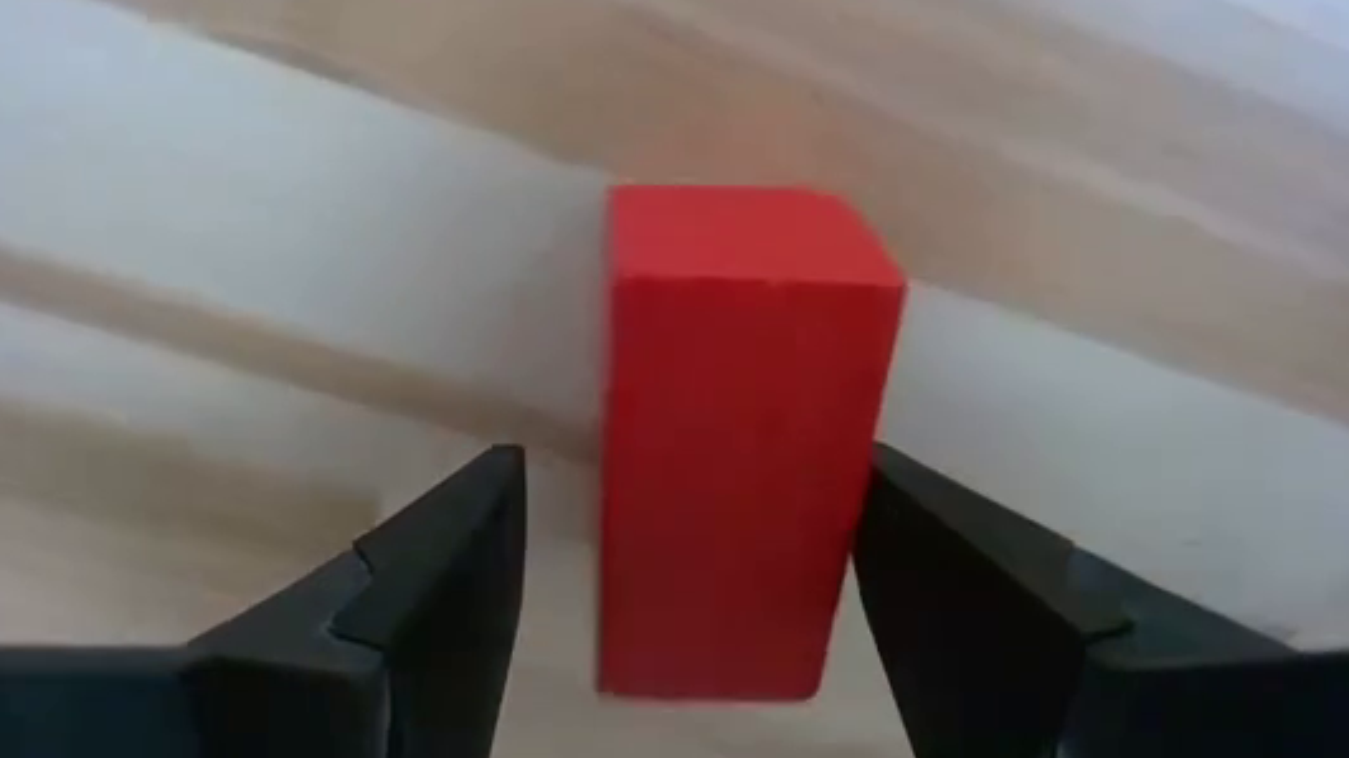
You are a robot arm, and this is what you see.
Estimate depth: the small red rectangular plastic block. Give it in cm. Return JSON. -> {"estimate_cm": 8.0}
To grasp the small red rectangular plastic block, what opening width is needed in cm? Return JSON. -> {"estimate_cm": 2.8}
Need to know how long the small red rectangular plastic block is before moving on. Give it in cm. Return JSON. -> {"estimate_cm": 6.5}
